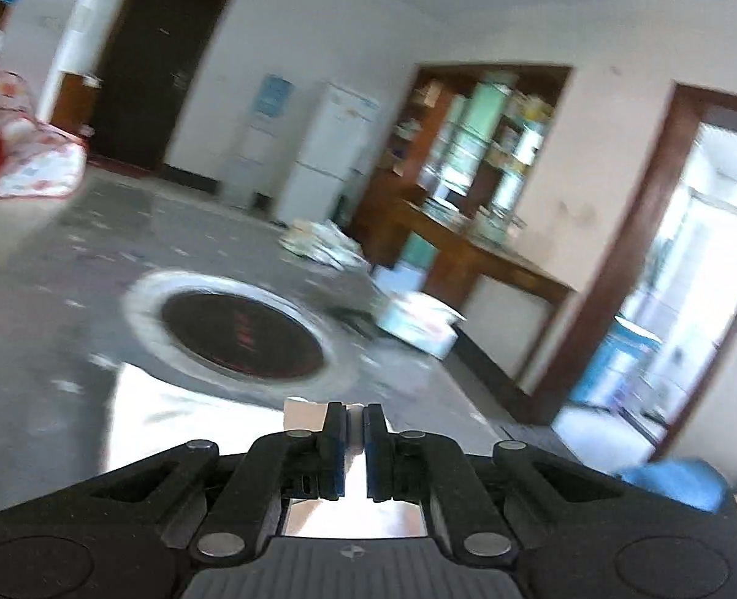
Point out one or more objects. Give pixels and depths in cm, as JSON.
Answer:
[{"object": "garment", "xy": [168, 412], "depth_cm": 35.9}]

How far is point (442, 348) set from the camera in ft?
2.51

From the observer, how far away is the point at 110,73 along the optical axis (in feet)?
11.38

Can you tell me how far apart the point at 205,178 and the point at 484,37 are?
292.8 centimetres

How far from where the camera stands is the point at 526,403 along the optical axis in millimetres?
2347

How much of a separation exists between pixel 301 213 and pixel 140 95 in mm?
2013

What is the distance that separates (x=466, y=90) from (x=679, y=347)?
3094 millimetres

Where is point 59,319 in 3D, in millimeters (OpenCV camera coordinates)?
(-331, 21, 409)

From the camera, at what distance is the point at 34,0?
2179 mm

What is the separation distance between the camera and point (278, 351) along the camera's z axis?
1.909 ft

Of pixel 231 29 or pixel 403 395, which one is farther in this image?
pixel 231 29

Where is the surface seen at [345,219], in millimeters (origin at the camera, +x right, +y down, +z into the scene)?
(-230, -805, 4574)

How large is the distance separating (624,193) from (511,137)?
51.98 inches

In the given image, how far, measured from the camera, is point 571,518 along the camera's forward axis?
0.06m

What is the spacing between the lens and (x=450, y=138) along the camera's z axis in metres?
4.14

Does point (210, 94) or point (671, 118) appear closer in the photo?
point (671, 118)

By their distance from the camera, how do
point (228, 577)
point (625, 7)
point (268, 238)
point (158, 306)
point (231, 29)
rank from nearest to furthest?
1. point (228, 577)
2. point (158, 306)
3. point (268, 238)
4. point (625, 7)
5. point (231, 29)

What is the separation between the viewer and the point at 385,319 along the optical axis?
2.452 feet
